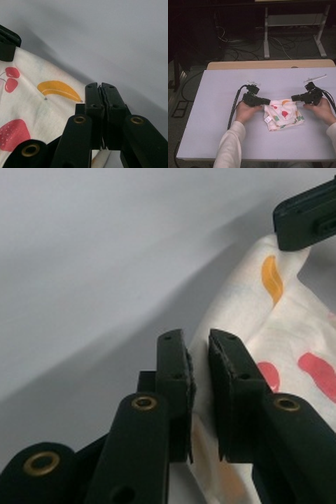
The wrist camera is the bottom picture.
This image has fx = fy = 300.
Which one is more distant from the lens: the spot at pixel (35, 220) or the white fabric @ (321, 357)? The white fabric @ (321, 357).
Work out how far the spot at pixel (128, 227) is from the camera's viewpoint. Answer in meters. 0.171 m.
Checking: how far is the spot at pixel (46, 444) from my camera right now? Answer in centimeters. 6.1 cm.
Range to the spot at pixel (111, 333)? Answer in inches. 5.3 in.
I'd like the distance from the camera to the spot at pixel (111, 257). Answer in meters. 0.156 m.
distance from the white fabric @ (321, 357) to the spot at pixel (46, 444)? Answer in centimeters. 15.8 cm.
